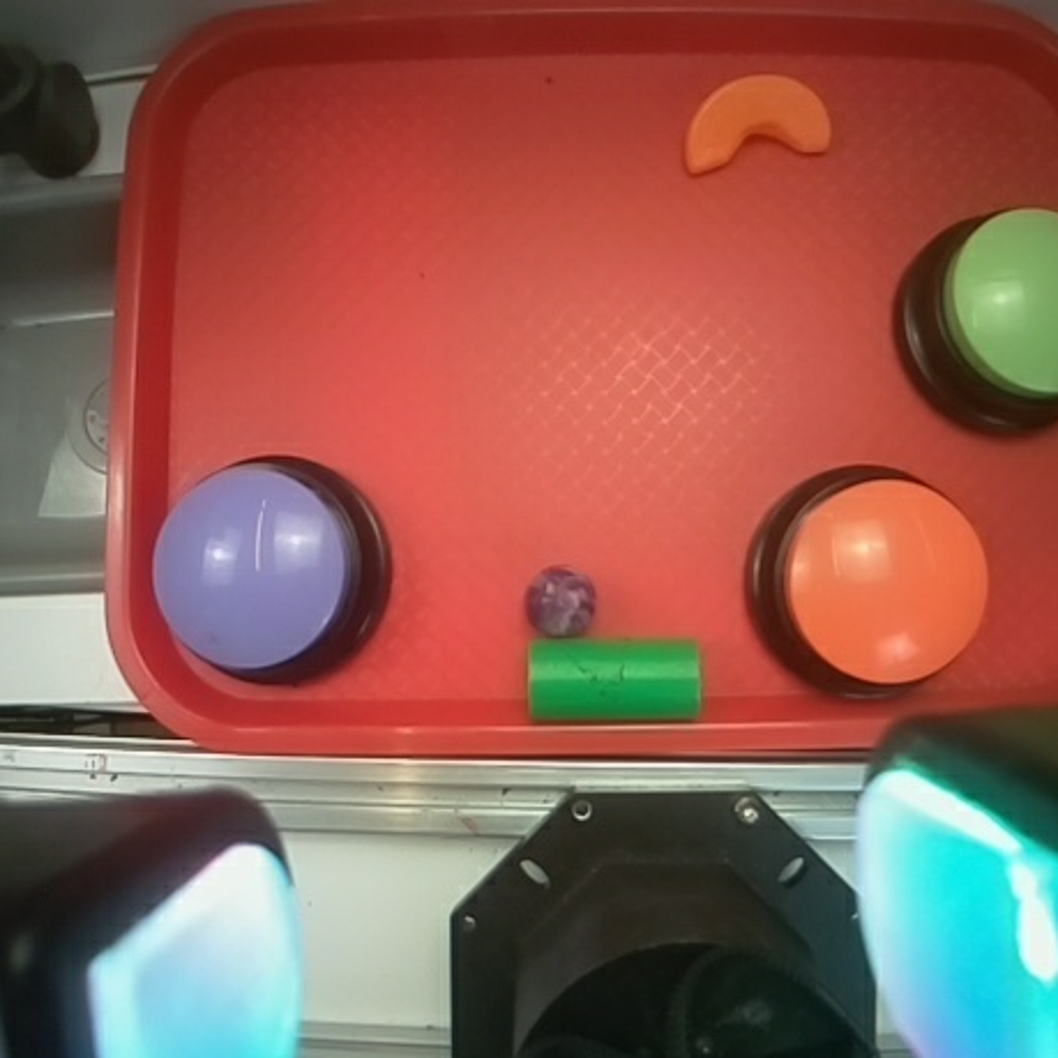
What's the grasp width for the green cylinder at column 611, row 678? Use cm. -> approx. 2.7 centimeters
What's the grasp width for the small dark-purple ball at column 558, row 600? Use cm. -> approx. 2.5 centimeters
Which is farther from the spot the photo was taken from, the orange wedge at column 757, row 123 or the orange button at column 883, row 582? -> the orange wedge
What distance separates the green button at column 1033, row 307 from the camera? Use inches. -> approx. 10.6 inches
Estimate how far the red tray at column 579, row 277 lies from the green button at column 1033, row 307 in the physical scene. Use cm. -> approx. 17.0 centimeters
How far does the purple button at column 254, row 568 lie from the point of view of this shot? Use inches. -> approx. 10.0 inches
